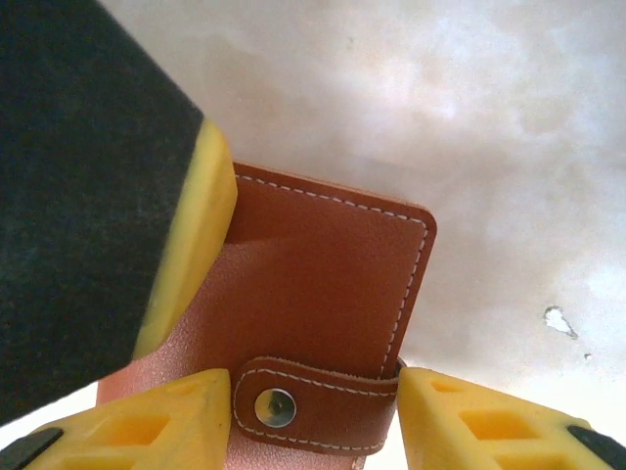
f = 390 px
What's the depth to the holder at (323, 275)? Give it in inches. 4 inches
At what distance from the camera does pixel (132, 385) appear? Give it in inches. 4 inches
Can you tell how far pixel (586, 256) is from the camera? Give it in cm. 10 centimetres
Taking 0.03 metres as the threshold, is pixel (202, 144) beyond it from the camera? yes
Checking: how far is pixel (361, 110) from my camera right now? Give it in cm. 10 centimetres
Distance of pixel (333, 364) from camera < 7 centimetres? no
